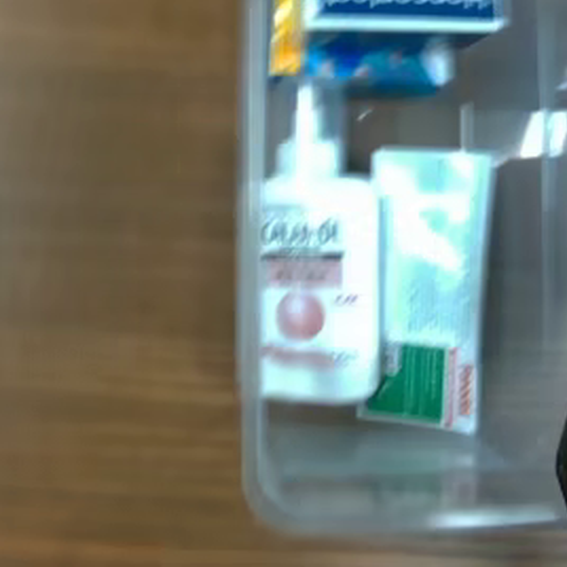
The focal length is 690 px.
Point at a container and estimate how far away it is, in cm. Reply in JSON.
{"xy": [348, 474], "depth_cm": 32.6}
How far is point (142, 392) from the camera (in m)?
0.32
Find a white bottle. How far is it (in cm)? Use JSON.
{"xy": [320, 204], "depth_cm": 29.1}
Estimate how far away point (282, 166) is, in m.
0.31
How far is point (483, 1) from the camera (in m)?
0.27
